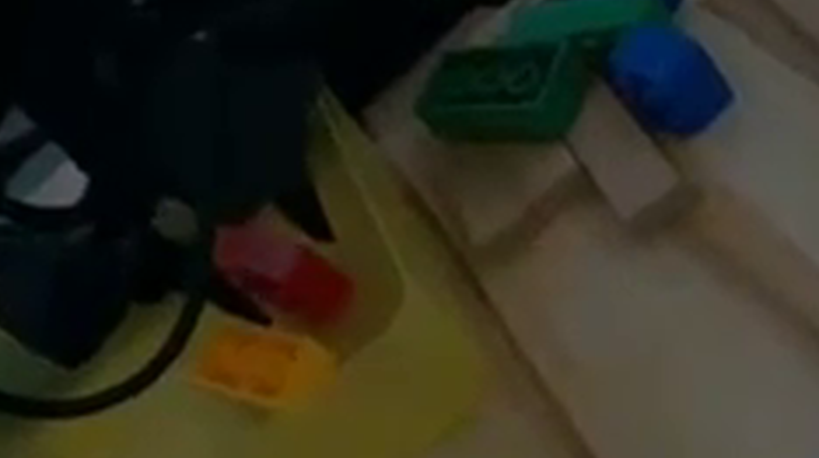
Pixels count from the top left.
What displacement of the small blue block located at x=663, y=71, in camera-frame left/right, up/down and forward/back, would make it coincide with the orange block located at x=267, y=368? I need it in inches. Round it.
left: 6 inches; down: 4 inches; forward: 3 inches
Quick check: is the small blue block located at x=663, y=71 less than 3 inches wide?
yes
